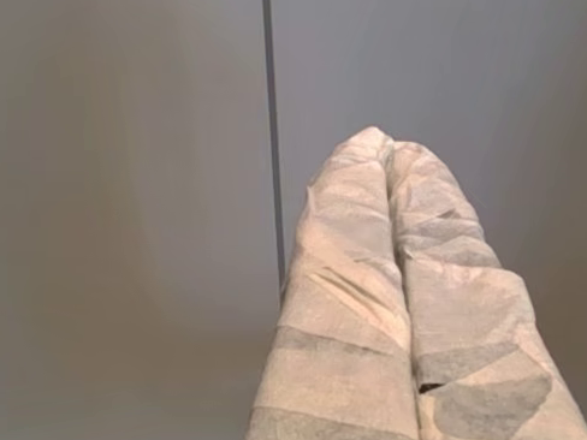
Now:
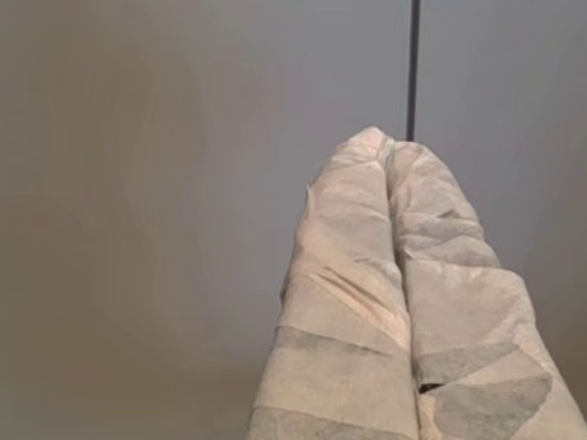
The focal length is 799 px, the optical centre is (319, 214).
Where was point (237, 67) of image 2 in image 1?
[127, 34]
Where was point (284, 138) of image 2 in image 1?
[174, 99]
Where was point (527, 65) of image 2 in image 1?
[385, 31]
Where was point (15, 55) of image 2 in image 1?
out of view
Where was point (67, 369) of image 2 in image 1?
out of view
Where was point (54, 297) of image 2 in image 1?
out of view
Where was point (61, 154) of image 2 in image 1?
out of view
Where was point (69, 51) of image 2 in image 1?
out of view
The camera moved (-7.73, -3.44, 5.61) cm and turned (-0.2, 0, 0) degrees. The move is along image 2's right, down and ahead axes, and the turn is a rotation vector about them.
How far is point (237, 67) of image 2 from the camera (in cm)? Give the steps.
Match in image 1: (127, 34)
Lens distortion: small
With the camera's turn undone = (127, 34) rotated by (0.2, 0, 0) degrees = (127, 31)
Shift in x = 127 - 237 = -110 px
Pixels from centre = 127 - 319 = -192 px
Depth = (focal length × move right - pixels from centre × move ahead) / shift = (799 × (-7.73) - (-192) × 5.61) / (-110) = (-6176.27 - (-1077.12)) / (-110) = -5099.15 / (-110) = 46.4 cm
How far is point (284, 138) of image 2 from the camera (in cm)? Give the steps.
Match in image 1: (174, 99)
Lens distortion: small
With the camera's turn undone = (174, 99) rotated by (0.2, 0, 0) degrees = (174, 96)
Shift in x = 174 - 284 = -110 px
Pixels from centre = 174 - 319 = -145 px
Depth = (focal length × move right - pixels from centre × move ahead) / shift = (799 × (-7.73) - (-145) × 5.61) / (-110) = (-6176.27 - (-813.45)) / (-110) = -5362.82 / (-110) = 48.8 cm
